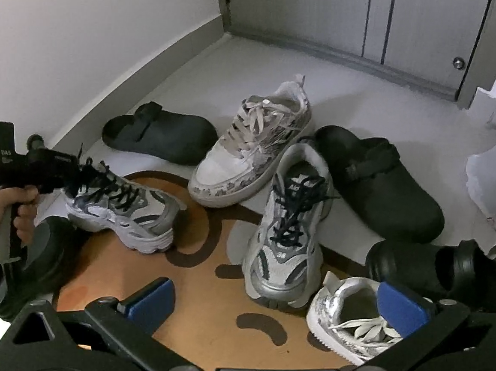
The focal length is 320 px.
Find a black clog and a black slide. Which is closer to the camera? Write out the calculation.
Black clog: at (377, 182), depth: about 49.1 cm
Black slide: at (437, 263), depth: about 39.8 cm
Comparison: 39.8 < 49.1
Closer: black slide
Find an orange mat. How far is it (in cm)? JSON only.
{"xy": [196, 314], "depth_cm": 45.2}
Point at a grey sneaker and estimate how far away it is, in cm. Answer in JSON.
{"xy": [290, 225], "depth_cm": 41.3}
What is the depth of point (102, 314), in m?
0.077
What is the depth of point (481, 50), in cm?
54.2
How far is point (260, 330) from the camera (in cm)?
43.7
